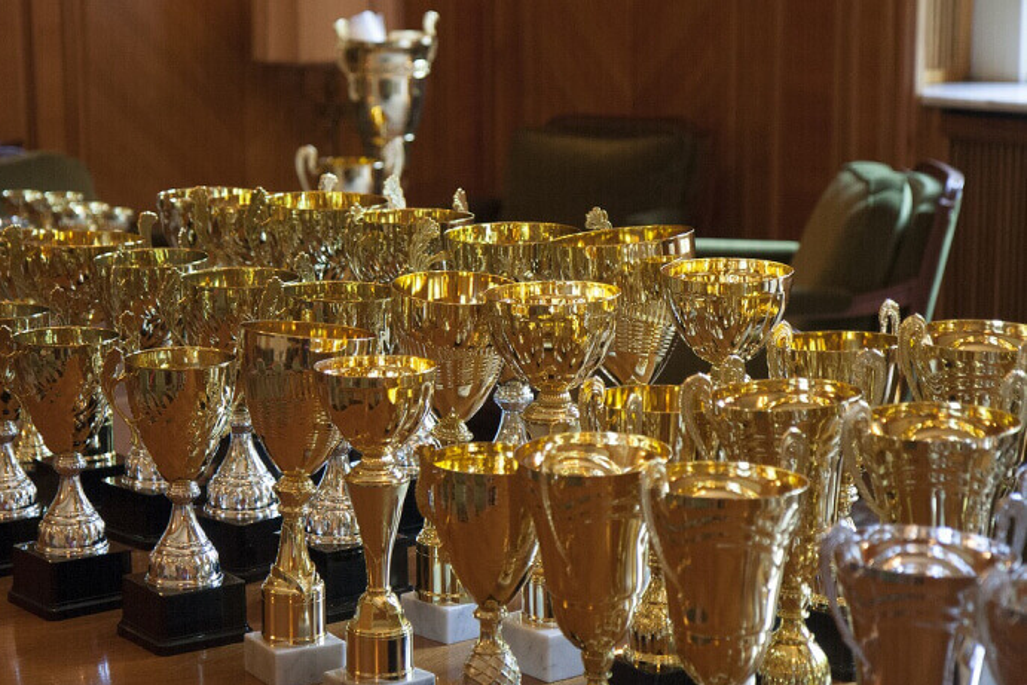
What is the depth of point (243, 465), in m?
3.126
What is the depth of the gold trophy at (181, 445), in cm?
292.9
